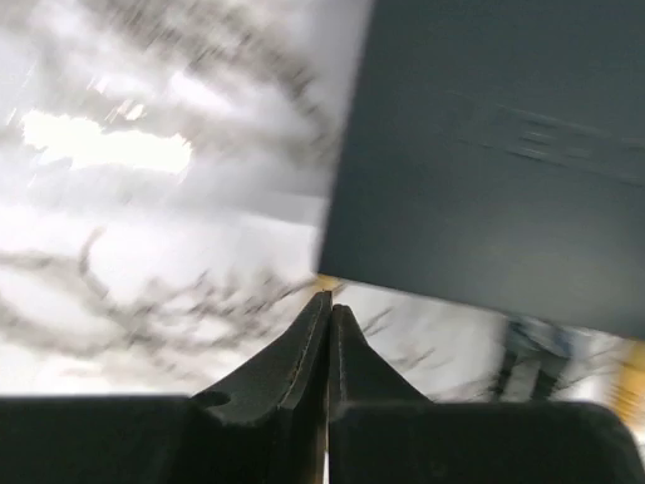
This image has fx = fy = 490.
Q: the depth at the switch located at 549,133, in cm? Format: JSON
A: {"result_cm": 14.0}
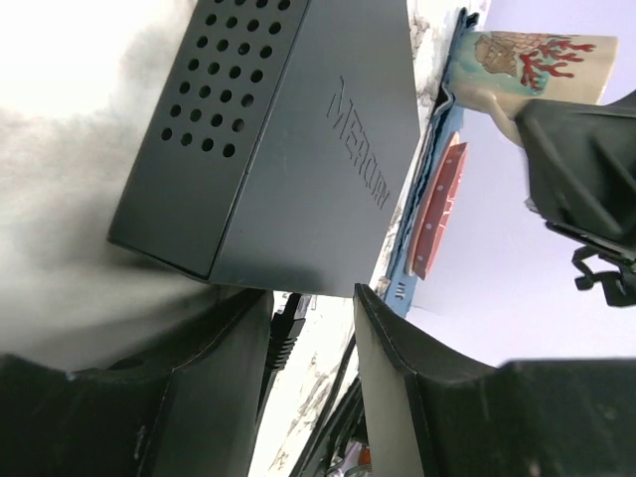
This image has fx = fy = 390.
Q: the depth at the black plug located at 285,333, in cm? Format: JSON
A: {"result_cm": 15.0}
